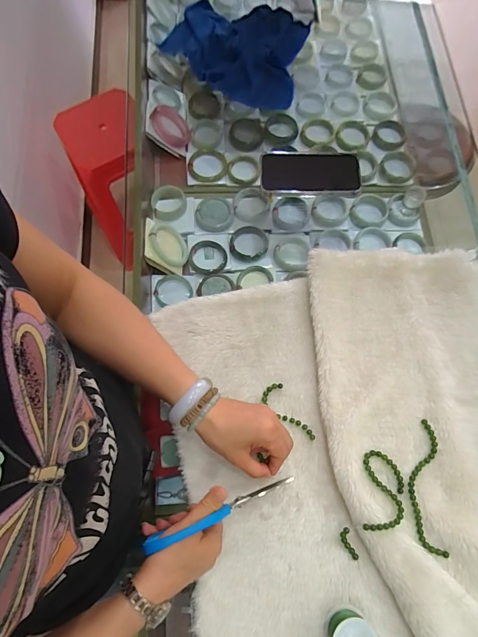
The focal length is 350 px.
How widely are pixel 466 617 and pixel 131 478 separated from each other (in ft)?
1.288

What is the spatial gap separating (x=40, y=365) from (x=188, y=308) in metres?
0.322

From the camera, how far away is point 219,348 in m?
0.508

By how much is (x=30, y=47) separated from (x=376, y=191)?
1518mm

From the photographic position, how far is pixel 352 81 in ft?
2.977

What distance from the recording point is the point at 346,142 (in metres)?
0.813

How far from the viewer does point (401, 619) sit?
34.2 cm

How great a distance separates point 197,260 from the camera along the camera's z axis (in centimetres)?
67.9

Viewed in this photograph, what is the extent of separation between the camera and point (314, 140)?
2.650ft

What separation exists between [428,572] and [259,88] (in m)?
0.796

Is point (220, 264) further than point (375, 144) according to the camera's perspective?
No

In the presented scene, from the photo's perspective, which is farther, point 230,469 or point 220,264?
point 220,264

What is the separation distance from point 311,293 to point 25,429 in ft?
1.314

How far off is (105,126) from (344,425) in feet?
4.173

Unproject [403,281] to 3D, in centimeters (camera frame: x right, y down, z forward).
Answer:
(23.9, -4.3, 52.3)

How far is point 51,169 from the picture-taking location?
1519 millimetres

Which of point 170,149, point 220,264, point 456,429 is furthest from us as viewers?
point 170,149

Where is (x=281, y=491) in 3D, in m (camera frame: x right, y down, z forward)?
(0.055, 0.225, 0.414)

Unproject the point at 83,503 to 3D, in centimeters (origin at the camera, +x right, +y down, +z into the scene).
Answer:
(-12.6, 15.3, 26.6)

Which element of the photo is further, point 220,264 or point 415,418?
point 220,264

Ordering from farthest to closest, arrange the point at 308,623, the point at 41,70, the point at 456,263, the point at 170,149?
the point at 41,70 > the point at 170,149 > the point at 456,263 > the point at 308,623

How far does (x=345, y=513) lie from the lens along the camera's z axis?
1.308ft

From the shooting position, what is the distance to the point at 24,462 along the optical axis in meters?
0.201
